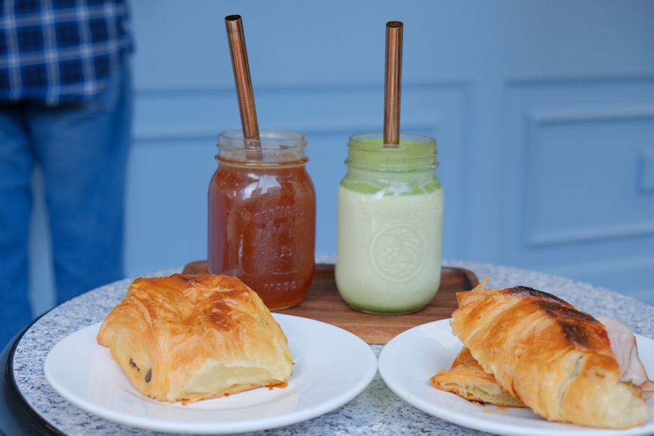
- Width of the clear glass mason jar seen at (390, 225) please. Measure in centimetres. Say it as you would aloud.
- eight centimetres
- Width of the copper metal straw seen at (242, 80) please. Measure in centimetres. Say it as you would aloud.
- one centimetre
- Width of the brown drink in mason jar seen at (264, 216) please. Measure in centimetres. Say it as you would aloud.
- eight centimetres
